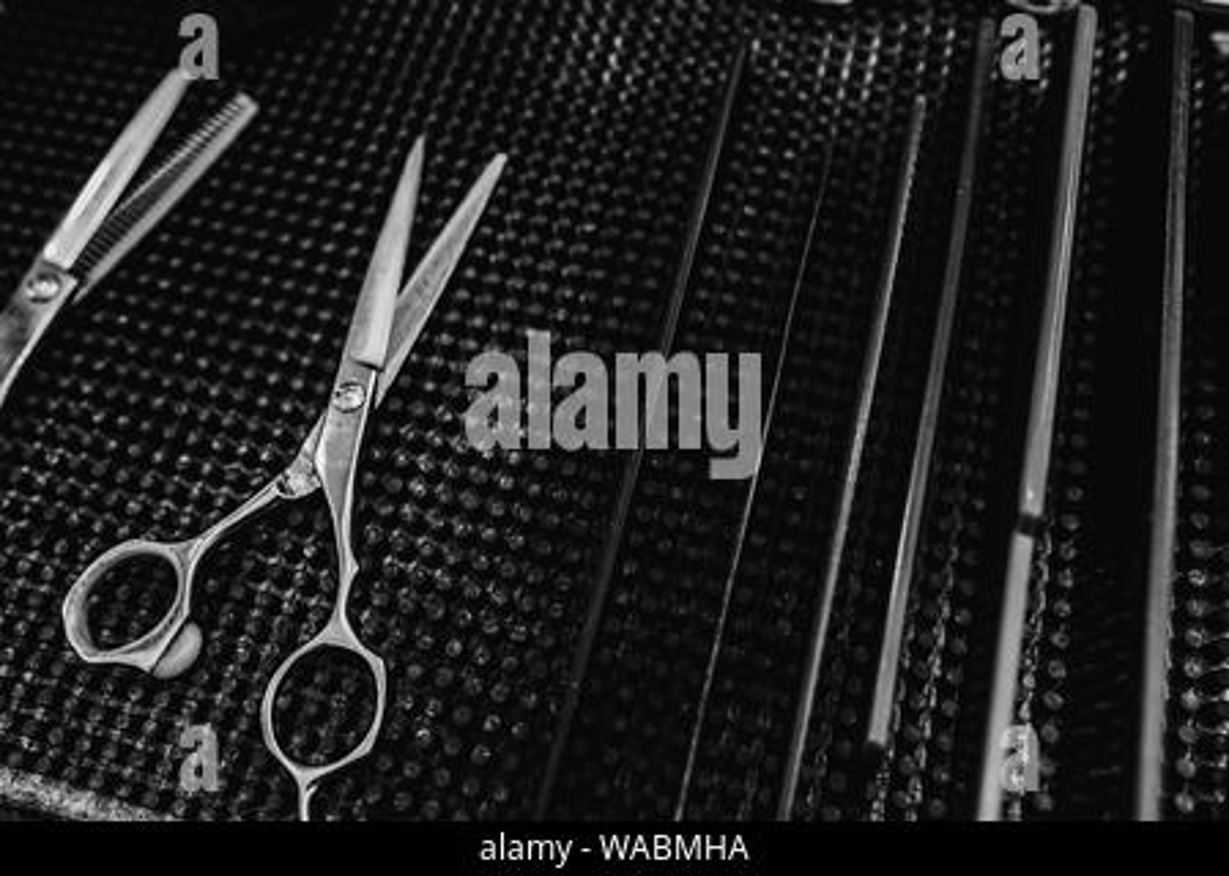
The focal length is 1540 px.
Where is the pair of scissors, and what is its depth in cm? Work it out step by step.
Location: (310, 474)
Edges: (168, 677), (496, 157)
Size in the image = √((496 − 168)² + (677 − 157)²) = 615 px
Real size ≈ 13.8 cm
Distance from the camera = focal length × real size ÷ size in the image = 1540 × 13.8 ÷ 615 = 34.6 cm
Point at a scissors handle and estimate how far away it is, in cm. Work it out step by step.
Location: (173, 622)
Edges: (86, 661), (286, 480)
Size in the image = √((286 − 86)² + (661 − 480)²) = 270 px
Real size ≈ 5.7 cm
Distance from the camera = focal length × real size ÷ size in the image = 1540 × 5.7 ÷ 270 = 32.5 cm
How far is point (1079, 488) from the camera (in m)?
0.34
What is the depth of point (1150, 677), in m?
0.30
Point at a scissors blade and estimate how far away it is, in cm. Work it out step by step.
Location: (436, 275)
Edges: (376, 403), (502, 154)
Size in the image = √((502 − 376)² + (403 − 154)²) = 279 px
Real size ≈ 6.6 cm
Distance from the camera = focal length × real size ÷ size in the image = 1540 × 6.6 ÷ 279 = 36.4 cm
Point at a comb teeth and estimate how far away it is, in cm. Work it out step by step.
Location: (162, 190)
Edges: (80, 275), (250, 99)
Size in the image = √((250 − 80)² + (275 − 99)²) = 245 px
Real size ≈ 6.0 cm
Distance from the camera = focal length × real size ÷ size in the image = 1540 × 6.0 ÷ 245 = 37.7 cm
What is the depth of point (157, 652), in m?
0.32
